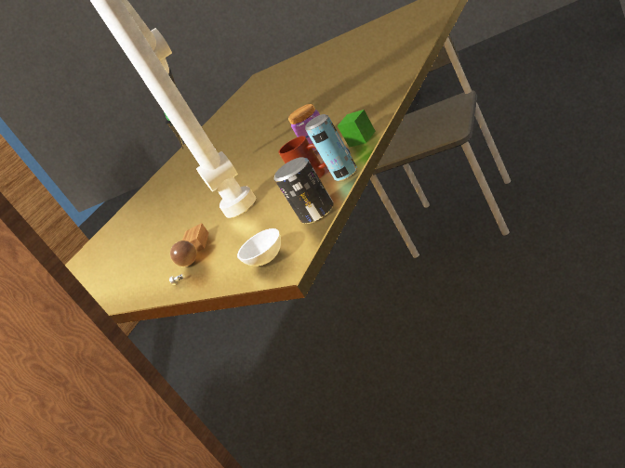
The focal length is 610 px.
| the bowl at [259, 246] to the ball at [183, 253] dist | 0.20 m |
| farther from viewpoint the bowl at [259, 246] vs pixel [621, 228] | Pixel [621, 228] |
| deeper object, the block at [356, 128] vs the can at [303, 190] | The block |
| nearer item, the ball at [183, 253] vs pixel [395, 138] | The ball at [183, 253] |
| the block at [356, 128] ↔ the can at [303, 190] distance | 0.29 m |
| dist pixel [344, 254] to pixel [621, 228] | 1.21 m |
| pixel [236, 209] observed depth | 1.38 m |
